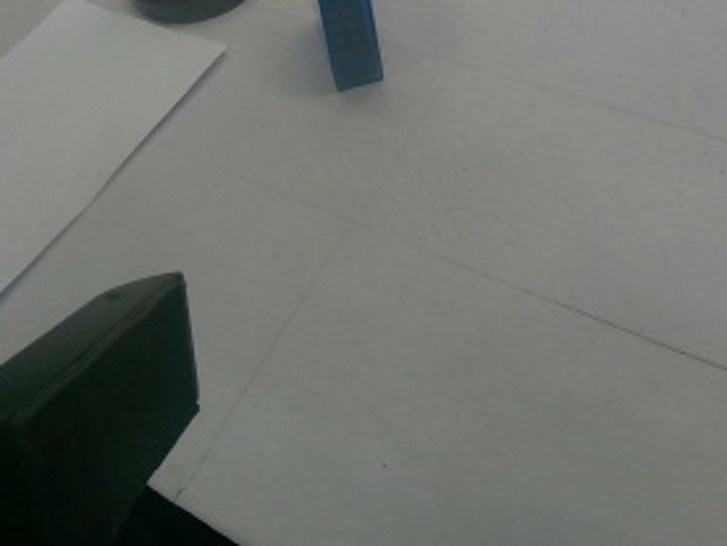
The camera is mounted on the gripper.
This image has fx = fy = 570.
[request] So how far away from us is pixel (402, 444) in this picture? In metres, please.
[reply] about 0.17 metres
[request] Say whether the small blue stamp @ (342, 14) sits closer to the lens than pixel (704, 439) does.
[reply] no
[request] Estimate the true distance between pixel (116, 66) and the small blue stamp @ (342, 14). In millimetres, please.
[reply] about 122 millimetres
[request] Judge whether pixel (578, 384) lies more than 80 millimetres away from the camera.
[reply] yes
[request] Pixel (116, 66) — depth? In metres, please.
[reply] about 0.28 metres
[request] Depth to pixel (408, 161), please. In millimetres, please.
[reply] about 224 millimetres
